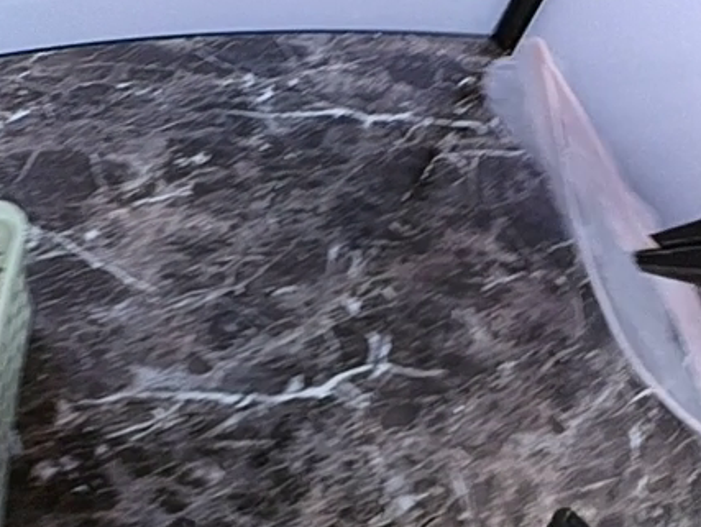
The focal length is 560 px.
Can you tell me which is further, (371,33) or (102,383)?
(371,33)

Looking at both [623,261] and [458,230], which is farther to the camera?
[458,230]

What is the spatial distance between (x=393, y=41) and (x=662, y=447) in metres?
0.509

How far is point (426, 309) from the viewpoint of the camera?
400mm

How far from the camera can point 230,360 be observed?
1.088 ft

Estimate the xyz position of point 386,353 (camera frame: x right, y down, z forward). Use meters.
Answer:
(0.024, 0.059, 0.368)

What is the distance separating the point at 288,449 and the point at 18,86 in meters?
0.368

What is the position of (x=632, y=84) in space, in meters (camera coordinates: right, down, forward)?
(0.356, -0.224, 0.624)

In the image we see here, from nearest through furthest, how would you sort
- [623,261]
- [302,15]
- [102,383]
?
[623,261], [102,383], [302,15]

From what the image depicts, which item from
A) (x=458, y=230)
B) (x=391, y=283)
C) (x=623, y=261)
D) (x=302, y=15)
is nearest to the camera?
(x=623, y=261)

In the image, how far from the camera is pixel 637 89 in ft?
2.037

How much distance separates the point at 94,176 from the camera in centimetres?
37.8

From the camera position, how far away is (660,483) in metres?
0.366

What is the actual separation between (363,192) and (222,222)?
0.121 m

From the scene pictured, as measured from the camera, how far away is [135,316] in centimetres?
32.8

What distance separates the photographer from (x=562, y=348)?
1.373ft

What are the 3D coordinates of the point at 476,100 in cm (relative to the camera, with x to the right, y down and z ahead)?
(14.0, -17.9, 59.5)

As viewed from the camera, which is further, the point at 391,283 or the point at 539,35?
the point at 539,35

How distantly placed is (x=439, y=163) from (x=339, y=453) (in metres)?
0.291

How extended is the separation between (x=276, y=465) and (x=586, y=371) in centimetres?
25.3

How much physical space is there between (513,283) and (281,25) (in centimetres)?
38.0

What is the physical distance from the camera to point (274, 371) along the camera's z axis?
1.101ft

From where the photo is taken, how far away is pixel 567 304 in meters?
0.448
